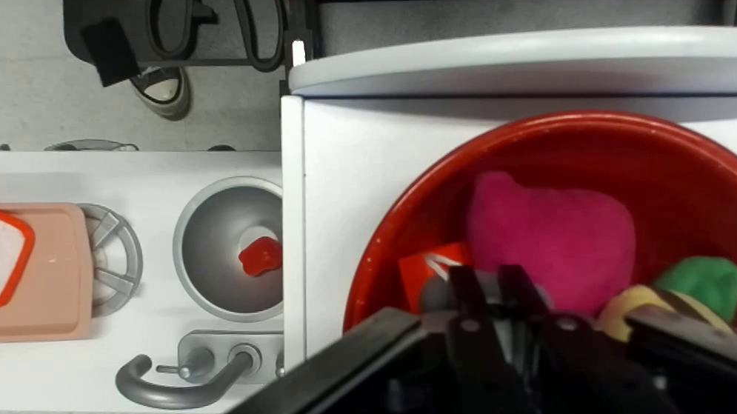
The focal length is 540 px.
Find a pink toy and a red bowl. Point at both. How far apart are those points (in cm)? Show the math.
Pink toy: at (560, 231), depth ≈ 18.5 cm
Red bowl: at (708, 209), depth ≈ 19.4 cm
Difference in the image plane ≈ 5.6 cm
Depth difference = 19.4 − 18.5 = 0.9 cm
Straight-line distance = √(difference in the image plane² + depth difference²) = √(5.6² + 0.9²) = 5.7 cm
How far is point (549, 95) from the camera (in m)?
0.23
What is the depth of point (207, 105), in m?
1.03
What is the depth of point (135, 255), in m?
0.61
